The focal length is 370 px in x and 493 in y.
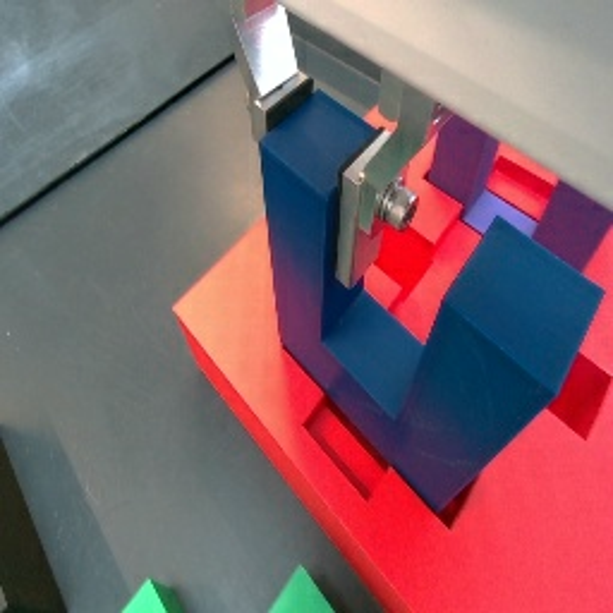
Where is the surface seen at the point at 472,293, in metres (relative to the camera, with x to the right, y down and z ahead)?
(0.047, -0.003, 0.101)

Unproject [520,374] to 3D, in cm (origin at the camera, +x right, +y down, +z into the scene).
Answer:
(5.6, 1.3, 9.3)

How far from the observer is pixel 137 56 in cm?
39.0

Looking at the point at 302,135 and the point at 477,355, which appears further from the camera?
the point at 302,135

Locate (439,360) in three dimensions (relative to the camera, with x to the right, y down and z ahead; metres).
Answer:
(0.043, 0.013, 0.115)

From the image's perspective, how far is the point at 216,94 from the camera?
1.347 feet

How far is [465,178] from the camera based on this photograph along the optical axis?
234 mm

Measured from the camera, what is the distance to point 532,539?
0.15m

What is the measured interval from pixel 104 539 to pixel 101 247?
18.3 cm

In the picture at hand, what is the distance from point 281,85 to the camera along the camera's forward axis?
0.438 feet

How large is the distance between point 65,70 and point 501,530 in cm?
44.7

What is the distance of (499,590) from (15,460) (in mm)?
280

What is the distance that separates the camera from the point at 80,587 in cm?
20.6

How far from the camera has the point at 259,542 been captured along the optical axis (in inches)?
8.32

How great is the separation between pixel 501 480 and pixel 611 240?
14.4cm

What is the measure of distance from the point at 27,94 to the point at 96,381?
0.23 m

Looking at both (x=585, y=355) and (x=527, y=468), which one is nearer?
(x=527, y=468)

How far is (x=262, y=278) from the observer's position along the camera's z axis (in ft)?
0.74

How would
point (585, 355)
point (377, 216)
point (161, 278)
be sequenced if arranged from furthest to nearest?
point (161, 278)
point (585, 355)
point (377, 216)

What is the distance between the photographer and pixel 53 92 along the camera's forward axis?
35.6 centimetres

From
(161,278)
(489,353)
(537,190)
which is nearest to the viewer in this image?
(489,353)

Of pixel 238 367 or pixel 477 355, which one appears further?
pixel 238 367

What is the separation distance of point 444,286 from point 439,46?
174 mm
